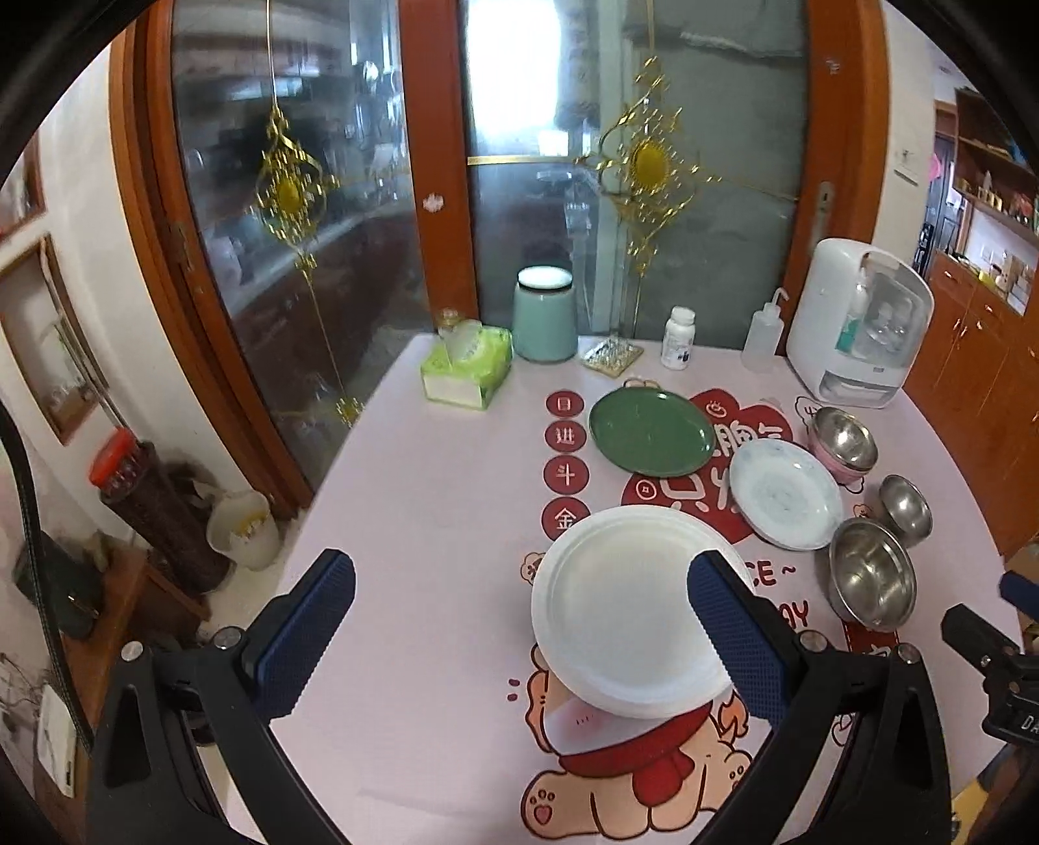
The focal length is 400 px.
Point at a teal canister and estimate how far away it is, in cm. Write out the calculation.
Position in the image: (543, 316)
Edges: (512, 314), (576, 314)
Size in pixels = 576 − 512 = 64 px
Physical size ≈ 10.2 cm
Distance from the camera = focal length × physical size ÷ size in pixels = 400 × 10.2 ÷ 64 = 63.7 cm
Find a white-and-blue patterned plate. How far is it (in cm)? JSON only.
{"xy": [786, 493], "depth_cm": 43.5}
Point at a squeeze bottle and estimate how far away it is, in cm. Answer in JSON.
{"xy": [763, 338], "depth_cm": 59.8}
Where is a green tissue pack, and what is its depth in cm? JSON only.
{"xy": [465, 370], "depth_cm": 55.2}
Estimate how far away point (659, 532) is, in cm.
41.1
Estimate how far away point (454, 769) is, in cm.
25.0
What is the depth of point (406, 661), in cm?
32.4
